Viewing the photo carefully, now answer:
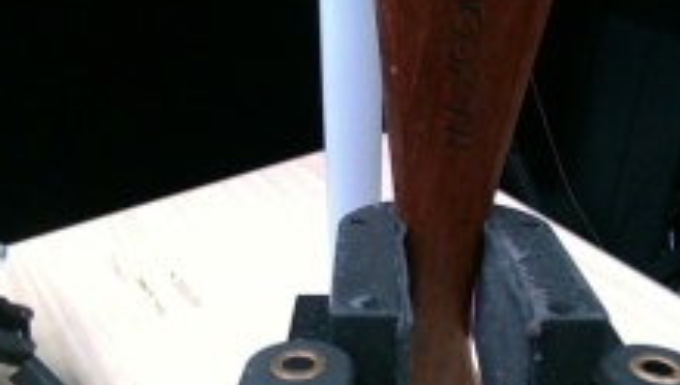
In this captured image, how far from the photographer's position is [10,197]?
111.8 centimetres

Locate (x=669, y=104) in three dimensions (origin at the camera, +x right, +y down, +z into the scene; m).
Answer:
(0.648, -0.174, 1.299)

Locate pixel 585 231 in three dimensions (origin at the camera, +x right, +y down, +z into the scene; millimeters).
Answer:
(578, 91, 1559)

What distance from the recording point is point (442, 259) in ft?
0.299

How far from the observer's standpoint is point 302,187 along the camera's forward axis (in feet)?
2.170

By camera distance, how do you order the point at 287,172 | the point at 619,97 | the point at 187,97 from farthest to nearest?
the point at 619,97, the point at 187,97, the point at 287,172

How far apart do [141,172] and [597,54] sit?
3.109ft

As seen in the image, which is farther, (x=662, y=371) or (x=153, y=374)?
(x=153, y=374)

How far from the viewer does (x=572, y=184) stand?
1.560 meters

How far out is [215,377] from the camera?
17.74 inches

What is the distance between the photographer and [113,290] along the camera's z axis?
53.1 cm

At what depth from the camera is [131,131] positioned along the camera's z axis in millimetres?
1194

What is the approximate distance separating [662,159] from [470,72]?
1427mm

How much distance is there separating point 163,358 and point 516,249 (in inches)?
16.61

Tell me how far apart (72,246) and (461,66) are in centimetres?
56.5

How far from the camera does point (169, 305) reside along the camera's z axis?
51.5 cm

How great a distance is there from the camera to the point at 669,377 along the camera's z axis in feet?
0.214

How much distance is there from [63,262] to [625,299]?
1.482 ft

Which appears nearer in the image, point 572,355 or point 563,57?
point 572,355

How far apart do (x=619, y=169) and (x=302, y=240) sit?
1.073 meters

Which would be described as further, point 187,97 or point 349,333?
point 187,97

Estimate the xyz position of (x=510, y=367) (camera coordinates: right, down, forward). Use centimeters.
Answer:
(2.0, 2.0, 7.7)

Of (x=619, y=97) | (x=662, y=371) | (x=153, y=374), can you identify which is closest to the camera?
(x=662, y=371)
